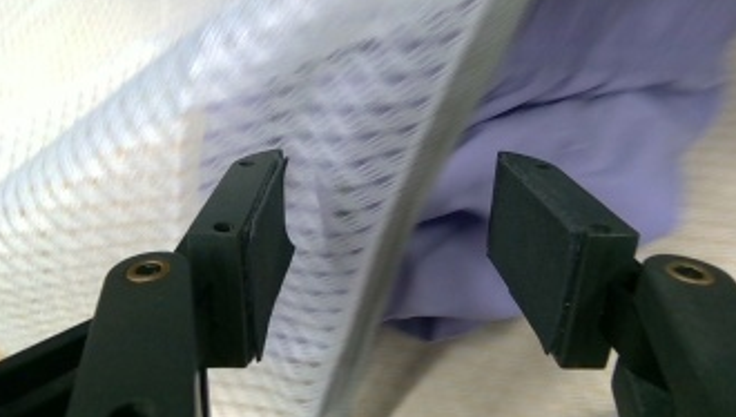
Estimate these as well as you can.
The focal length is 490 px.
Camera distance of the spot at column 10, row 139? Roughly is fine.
around 25 cm
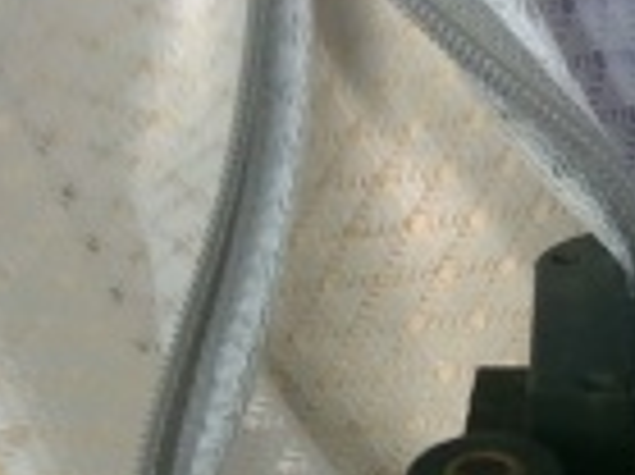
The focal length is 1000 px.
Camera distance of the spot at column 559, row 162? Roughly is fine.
around 10 cm
